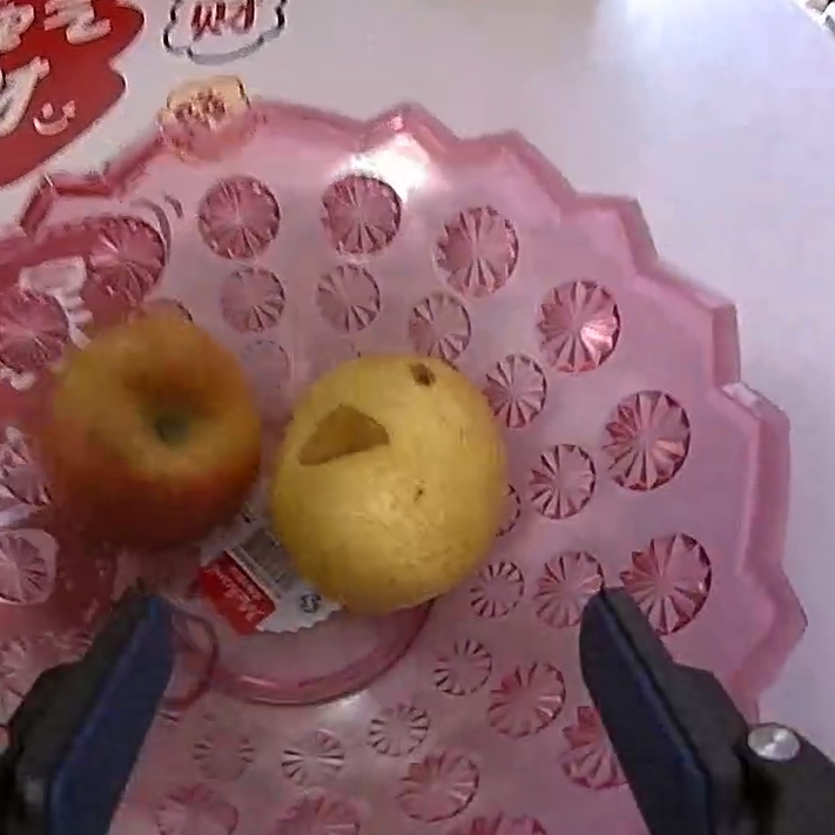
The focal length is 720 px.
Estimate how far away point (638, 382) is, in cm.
20.0
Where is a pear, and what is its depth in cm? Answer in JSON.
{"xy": [392, 499], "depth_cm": 17.3}
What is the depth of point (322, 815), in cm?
17.1
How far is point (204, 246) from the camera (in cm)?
24.5
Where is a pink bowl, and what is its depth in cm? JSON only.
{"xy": [680, 352], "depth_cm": 19.1}
